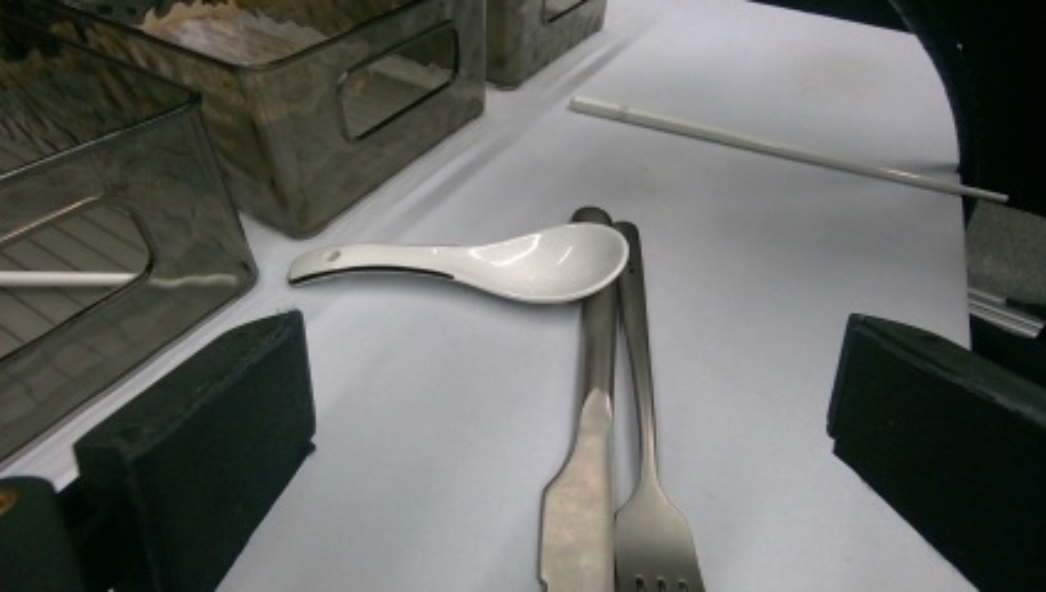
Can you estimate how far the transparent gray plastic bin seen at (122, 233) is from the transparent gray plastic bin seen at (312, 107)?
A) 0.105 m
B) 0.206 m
A
